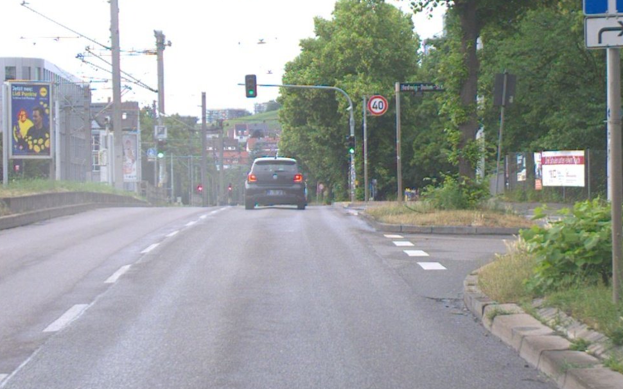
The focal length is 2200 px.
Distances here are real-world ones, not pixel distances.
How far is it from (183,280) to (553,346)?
8.91 m

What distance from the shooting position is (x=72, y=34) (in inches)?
3072

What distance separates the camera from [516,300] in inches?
703

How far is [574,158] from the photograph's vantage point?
212 ft

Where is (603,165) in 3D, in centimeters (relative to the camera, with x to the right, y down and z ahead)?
(820, -81, 6204)

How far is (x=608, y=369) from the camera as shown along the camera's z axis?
13010mm

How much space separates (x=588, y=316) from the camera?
15.7 meters

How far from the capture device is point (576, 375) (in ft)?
42.5

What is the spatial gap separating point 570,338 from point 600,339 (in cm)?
48

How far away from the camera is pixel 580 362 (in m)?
13.5

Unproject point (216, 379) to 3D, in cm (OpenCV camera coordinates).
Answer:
(-58, 113, 1350)

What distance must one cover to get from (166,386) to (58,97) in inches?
1612

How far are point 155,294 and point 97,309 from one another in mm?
1761

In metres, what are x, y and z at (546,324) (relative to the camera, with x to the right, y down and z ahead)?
(1.72, 0.94, 16.19)

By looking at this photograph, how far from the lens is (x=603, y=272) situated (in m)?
17.4

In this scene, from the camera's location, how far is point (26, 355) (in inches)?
582
